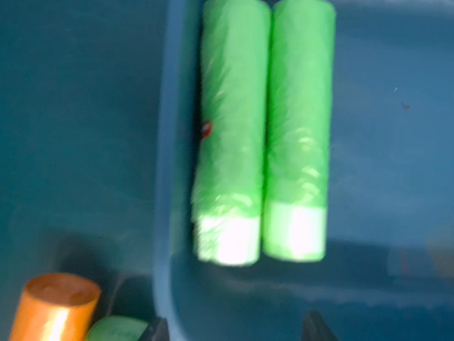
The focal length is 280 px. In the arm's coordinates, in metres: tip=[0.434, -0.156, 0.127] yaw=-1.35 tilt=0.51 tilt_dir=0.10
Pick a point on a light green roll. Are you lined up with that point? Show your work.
Light green roll: at (114, 334)
Spot straight below the gripper: (222, 257)
Offset right in the picture ≈ -0.069 m
Offset up in the picture ≈ -0.052 m
Picture right, in the arm's axes = (cos(yaw), sin(yaw)) = (cos(-1.35), sin(-1.35)) = (0.219, -0.976)
Picture up, in the arm's axes = (-sin(yaw), cos(yaw)) = (0.976, 0.219)
Move = offset right × picture right + offset up × picture up = -0.069 × (0.219, -0.976) + (-0.052) × (0.976, 0.219) = (-0.066, 0.056) m
New position = tip + move = (0.434, -0.156) + (-0.066, 0.056) = (0.368, -0.100) m
Distance to move = √((-0.066)² + 0.056²) = 0.087 m
Lined up (within 0.02 m)? 0.087 ≥ 0.02, so no
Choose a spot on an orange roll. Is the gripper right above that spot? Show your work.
Orange roll: at (61, 297)
Spot straight below the gripper: (222, 257)
Offset right in the picture ≈ -0.099 m
Offset up in the picture ≈ -0.027 m
Picture right, in the arm's axes = (cos(yaw), sin(yaw)) = (cos(-1.35), sin(-1.35)) = (0.219, -0.976)
Picture up, in the arm's axes = (-sin(yaw), cos(yaw)) = (0.976, 0.219)
Move = offset right × picture right + offset up × picture up = -0.099 × (0.219, -0.976) + (-0.027) × (0.976, 0.219) = (-0.048, 0.091) m
New position = tip + move = (0.434, -0.156) + (-0.048, 0.091) = (0.386, -0.065) m
Distance to move = √((-0.048)² + 0.091²) = 0.103 m
Lined up (within 0.02 m)? 0.103 ≥ 0.02, so no
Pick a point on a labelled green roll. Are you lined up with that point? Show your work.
Labelled green roll: at (304, 16)
Spot straight below the gripper: (222, 257)
Offset right in the picture ≈ 0.049 m
Offset up in the picture ≈ 0.133 m
Picture right, in the arm's axes = (cos(yaw), sin(yaw)) = (cos(-1.35), sin(-1.35)) = (0.219, -0.976)
Picture up, in the arm's axes = (-sin(yaw), cos(yaw)) = (0.976, 0.219)
Move = offset right × picture right + offset up × picture up = 0.049 × (0.219, -0.976) + 0.133 × (0.976, 0.219) = (0.141, -0.019) m
New position = tip + move = (0.434, -0.156) + (0.141, -0.019) = (0.575, -0.175) m
Distance to move = √(0.141² + (-0.019)²) = 0.142 m
Lined up (within 0.02 m)? 0.142 ≥ 0.02, so no
